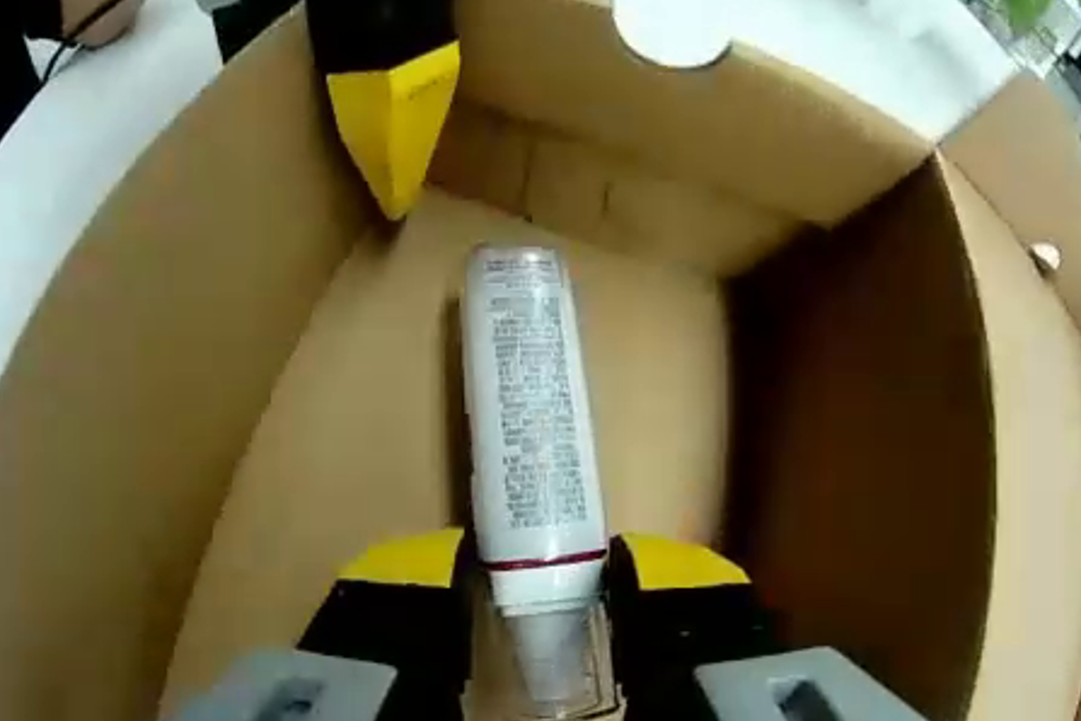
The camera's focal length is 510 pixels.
Operator: To slide the cardboard shoe box at <852, 395> to the horizontal centre of the photo, which way should it move, left or right?
Robot: Left.
Operator: The cardboard shoe box at <852, 395> would end up on which side, left or right, if the picture were turned through 180°?
Robot: Left.
